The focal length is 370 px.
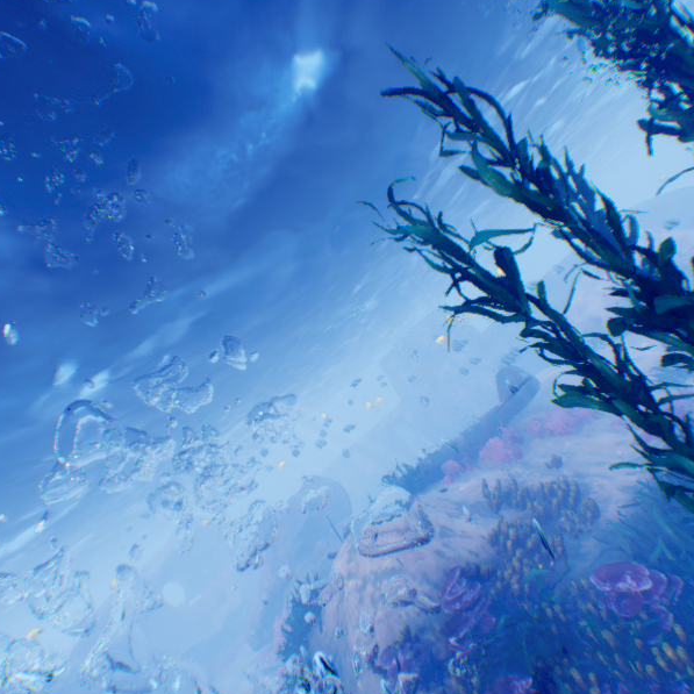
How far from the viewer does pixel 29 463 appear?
13.5 metres

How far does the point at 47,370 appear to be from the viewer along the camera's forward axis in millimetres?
10256

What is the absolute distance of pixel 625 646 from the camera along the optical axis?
18.6ft

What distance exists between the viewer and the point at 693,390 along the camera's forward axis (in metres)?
13.3

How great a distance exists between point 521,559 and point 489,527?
1613mm

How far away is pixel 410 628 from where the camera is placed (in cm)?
828

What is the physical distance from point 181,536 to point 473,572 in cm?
3175

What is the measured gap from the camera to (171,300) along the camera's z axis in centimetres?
1147

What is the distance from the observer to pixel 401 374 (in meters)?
39.0

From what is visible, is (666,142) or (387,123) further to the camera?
(666,142)

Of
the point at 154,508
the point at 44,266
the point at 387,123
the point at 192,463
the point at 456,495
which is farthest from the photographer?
the point at 154,508

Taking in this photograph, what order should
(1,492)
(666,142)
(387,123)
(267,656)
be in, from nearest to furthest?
1. (387,123)
2. (1,492)
3. (267,656)
4. (666,142)

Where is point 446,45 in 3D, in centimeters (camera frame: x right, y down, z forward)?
(278, -836, 1062)

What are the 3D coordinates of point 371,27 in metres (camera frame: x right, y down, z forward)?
(0.54, -7.11, 8.49)

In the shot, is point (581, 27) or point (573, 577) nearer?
point (581, 27)

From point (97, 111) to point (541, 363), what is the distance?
3132cm

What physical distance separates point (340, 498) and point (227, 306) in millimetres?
18028

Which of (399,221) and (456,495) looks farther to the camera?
(399,221)

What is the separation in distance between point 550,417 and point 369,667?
37.1 ft

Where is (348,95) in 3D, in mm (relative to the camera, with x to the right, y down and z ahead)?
(26, -6379, 9641)

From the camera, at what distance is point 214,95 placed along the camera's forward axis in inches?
288

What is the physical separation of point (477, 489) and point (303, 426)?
49.6 m

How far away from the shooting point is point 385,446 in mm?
36771
